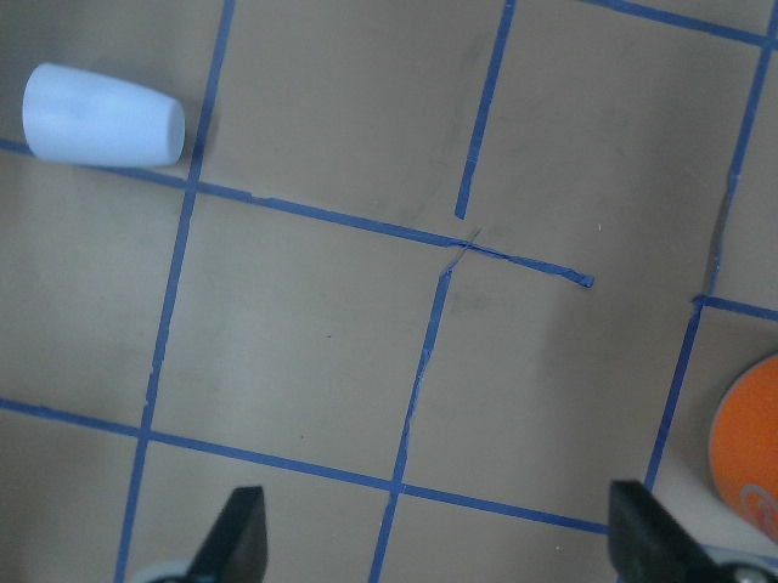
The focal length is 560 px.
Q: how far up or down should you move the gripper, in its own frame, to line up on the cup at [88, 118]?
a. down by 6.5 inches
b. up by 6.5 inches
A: b
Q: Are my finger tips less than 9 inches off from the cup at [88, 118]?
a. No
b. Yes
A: a
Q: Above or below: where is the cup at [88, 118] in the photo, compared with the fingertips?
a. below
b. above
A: b
